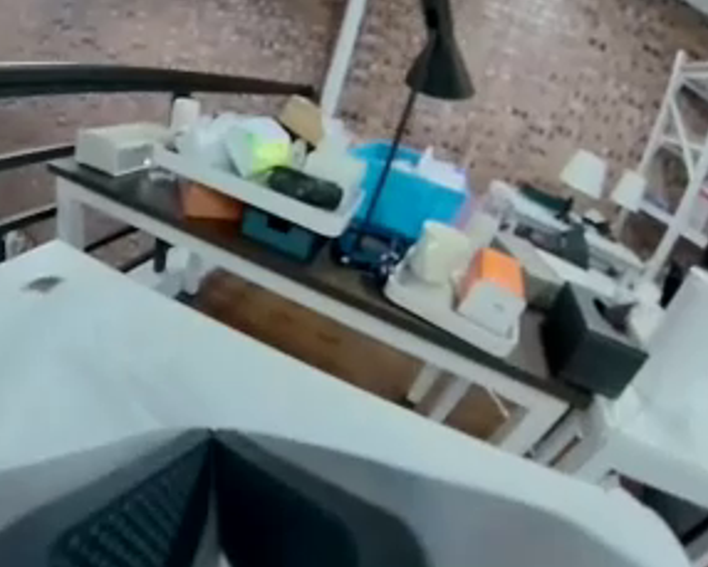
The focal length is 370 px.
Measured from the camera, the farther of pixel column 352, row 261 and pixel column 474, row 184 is pixel column 474, row 184.
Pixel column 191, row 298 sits one hundred sixty-one centimetres from the camera.
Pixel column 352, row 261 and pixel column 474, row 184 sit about two hundred fifteen centimetres from each other.
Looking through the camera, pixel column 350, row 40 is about two hundred twenty-one centimetres away.
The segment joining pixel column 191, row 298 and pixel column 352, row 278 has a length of one hundred twenty-one centimetres.
